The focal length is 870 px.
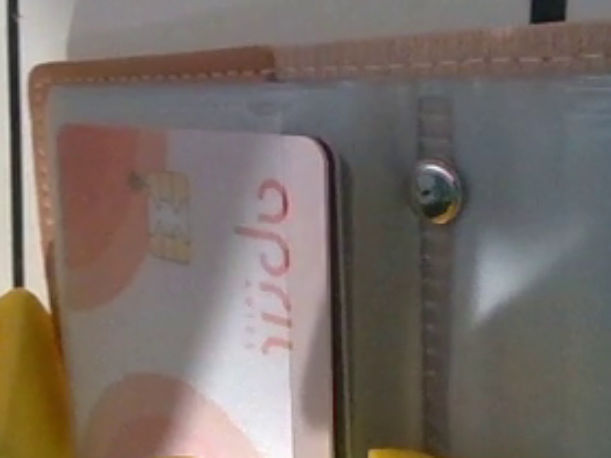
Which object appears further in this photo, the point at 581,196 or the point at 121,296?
the point at 121,296

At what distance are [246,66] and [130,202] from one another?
0.024 metres

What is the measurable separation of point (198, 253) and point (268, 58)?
0.028 metres

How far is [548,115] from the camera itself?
0.279 feet

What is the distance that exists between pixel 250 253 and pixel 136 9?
0.173 feet

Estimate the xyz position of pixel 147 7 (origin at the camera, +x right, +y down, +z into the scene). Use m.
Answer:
(-0.024, -0.033, 0.128)

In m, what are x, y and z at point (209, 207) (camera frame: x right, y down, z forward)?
(-0.011, -0.003, 0.100)

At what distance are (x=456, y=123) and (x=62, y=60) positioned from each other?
0.078m

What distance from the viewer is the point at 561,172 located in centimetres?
8.5

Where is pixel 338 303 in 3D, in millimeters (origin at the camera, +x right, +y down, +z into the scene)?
(3, 8, 92)

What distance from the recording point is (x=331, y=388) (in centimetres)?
9.2

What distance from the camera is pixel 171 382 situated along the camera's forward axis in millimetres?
108

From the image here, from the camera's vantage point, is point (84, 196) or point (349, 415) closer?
point (349, 415)

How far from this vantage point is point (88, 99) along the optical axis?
0.117 m

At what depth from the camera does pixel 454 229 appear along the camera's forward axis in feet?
0.303

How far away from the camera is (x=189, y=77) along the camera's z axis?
11.4cm

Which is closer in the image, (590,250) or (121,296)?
(590,250)

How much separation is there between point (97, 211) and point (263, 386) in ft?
0.117

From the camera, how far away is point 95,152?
115mm

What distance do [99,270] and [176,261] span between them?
1.7 cm

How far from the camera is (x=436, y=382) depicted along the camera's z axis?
0.313 feet
